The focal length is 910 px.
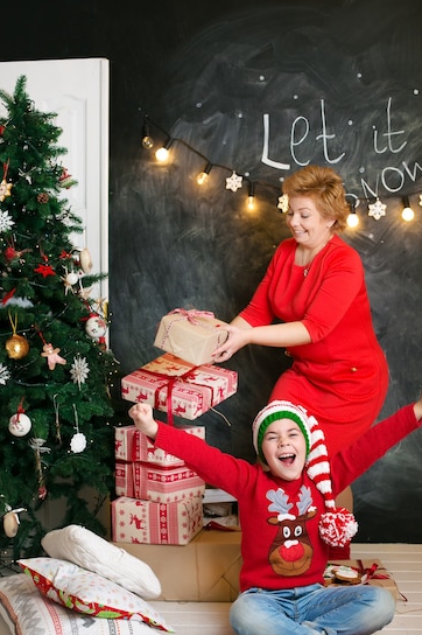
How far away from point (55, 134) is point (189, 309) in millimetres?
931

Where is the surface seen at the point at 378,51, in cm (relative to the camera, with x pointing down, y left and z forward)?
(-123, -78, 426)

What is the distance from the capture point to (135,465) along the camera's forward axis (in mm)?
3617

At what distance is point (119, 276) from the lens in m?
4.40

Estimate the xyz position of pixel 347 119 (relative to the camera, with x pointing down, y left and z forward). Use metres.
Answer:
(-0.92, -0.64, 4.28)

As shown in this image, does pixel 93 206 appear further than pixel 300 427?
Yes

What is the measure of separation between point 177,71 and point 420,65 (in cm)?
113

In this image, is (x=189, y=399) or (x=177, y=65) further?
(x=177, y=65)

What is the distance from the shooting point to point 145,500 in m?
3.59

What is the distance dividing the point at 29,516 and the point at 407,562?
64.8 inches

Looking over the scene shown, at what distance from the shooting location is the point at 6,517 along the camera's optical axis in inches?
136

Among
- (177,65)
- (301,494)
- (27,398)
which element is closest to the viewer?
(301,494)

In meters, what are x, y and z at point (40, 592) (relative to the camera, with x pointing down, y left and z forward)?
(0.95, 0.59, 3.14)

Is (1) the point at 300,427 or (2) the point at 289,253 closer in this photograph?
(1) the point at 300,427

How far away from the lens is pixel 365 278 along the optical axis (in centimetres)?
428

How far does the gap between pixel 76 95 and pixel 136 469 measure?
1.88m

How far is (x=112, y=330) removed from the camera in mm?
4411

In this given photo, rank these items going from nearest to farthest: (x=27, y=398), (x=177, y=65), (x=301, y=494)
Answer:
(x=301, y=494), (x=27, y=398), (x=177, y=65)

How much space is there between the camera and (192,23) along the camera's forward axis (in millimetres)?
4357

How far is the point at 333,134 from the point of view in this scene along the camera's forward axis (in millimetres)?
4290

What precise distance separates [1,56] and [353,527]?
2854 millimetres

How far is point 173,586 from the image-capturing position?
3509mm

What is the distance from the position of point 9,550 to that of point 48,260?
1412 mm
